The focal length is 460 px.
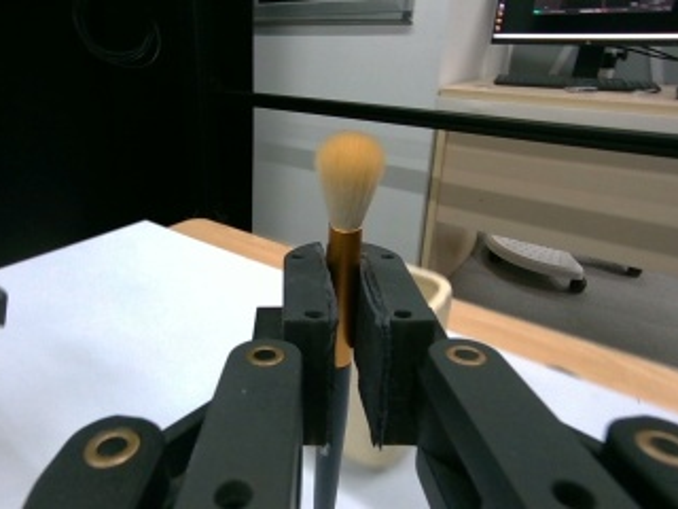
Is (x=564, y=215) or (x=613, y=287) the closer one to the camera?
(x=564, y=215)

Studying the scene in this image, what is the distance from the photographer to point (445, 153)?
4.847ft

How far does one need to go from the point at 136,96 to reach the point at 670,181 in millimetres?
1534

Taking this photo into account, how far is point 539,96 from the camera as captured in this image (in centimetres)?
126.9

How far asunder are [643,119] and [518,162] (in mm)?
312

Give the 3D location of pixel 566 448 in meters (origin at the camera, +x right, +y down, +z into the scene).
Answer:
(0.025, 0.022, 0.053)

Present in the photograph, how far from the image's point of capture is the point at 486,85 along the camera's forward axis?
1443mm

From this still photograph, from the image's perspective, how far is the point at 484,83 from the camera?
152.5cm

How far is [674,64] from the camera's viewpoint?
1694 millimetres

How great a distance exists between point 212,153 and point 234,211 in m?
0.224

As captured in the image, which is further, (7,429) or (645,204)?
(645,204)

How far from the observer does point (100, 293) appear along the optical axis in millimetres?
464

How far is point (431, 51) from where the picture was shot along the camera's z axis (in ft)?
4.416

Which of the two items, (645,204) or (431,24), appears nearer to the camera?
(645,204)

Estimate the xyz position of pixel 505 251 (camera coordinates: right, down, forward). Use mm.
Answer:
(665, -13, 1917)

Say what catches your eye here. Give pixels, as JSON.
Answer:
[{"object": "make-up brush", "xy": [340, 287]}, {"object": "monitor", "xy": [617, 15]}]

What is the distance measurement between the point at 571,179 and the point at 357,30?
2.522 ft

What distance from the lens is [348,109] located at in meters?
1.240
